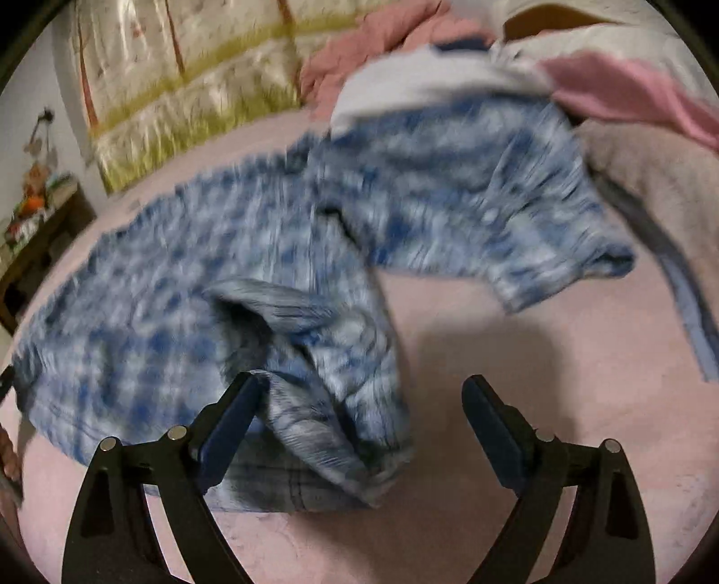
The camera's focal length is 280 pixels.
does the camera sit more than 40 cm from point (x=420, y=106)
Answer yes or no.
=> No
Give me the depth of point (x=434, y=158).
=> 21.4 cm
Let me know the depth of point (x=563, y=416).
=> 10.0 cm
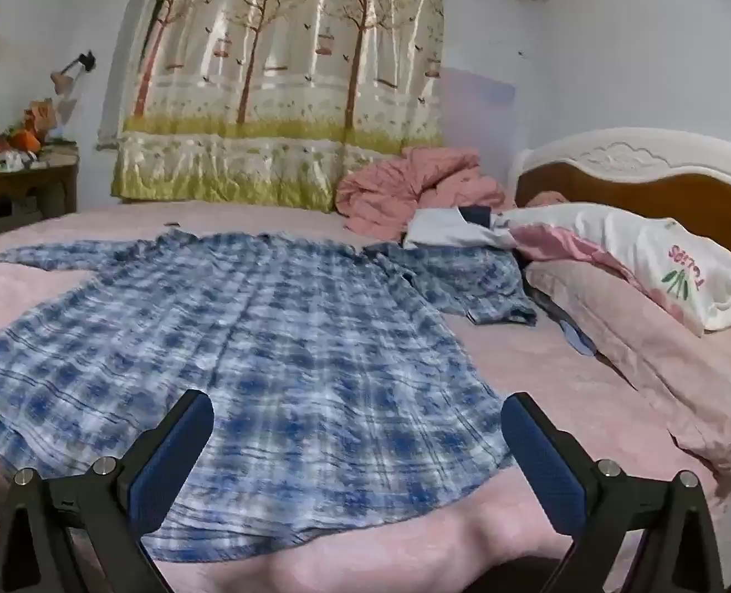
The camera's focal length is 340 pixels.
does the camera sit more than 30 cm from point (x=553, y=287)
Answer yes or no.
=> Yes
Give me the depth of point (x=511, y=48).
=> 132.8 cm
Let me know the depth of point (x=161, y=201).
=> 138.5 cm
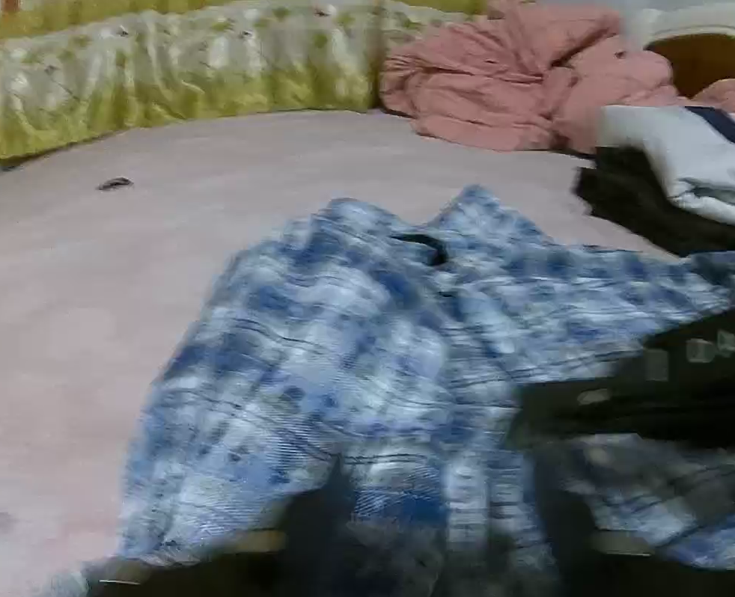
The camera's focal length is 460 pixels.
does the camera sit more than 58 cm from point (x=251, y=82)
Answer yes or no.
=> Yes
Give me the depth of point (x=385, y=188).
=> 57.7 cm
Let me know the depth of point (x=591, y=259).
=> 37.9 cm
